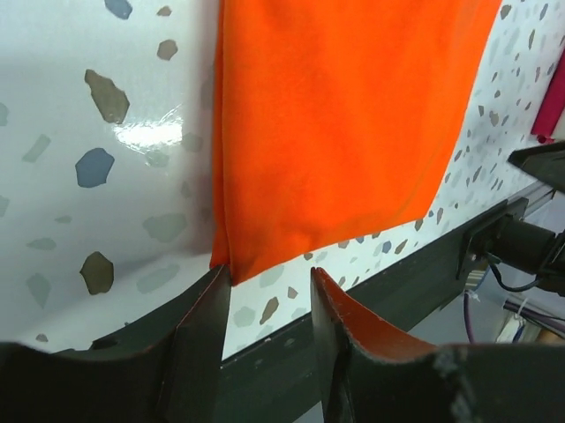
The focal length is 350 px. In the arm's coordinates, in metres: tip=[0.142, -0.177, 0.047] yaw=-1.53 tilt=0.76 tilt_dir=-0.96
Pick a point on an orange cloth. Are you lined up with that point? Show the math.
Orange cloth: pixel (342, 96)
Spot straight below the gripper: (239, 247)
Error right in the image ≈ 0.072 m
Error up in the image ≈ 0.063 m
Image right, in the arm's axes = (cos(yaw), sin(yaw)) = (cos(-1.53), sin(-1.53)) = (0.041, -0.999)
Image up, in the arm's axes = (-sin(yaw), cos(yaw)) = (0.999, 0.041)
Move = error right × image right + error up × image up = 0.072 × (0.041, -0.999) + 0.063 × (0.999, 0.041) = (0.066, -0.069) m
Target = tip + move = (0.142, -0.177) + (0.066, -0.069) = (0.208, -0.246) m
Length of the move = √(0.066² + (-0.069)²) = 0.095 m
Lined up (within 0.02 m)? 0.095 ≥ 0.02, so no
